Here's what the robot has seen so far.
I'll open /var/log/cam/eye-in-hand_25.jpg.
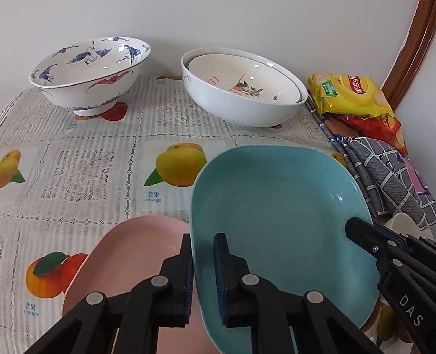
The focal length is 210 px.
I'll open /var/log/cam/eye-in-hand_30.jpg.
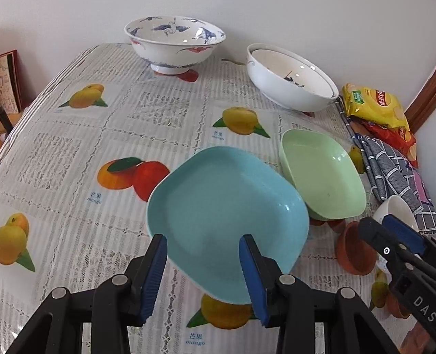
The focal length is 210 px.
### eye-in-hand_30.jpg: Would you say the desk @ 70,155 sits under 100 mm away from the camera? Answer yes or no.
No

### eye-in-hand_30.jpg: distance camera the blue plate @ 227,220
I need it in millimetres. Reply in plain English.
Somewhere near 206 mm.

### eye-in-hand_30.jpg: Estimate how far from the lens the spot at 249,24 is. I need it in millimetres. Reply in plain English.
Estimated at 380 mm.

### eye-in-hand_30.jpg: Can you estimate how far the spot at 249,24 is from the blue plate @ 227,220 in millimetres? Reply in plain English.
approx 427 mm

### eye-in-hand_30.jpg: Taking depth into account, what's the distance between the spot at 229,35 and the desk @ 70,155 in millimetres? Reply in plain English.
About 409 mm, straight-line.

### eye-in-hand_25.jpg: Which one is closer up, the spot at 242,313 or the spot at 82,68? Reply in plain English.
The spot at 242,313.

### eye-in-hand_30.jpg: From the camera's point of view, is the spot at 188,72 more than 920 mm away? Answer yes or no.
No

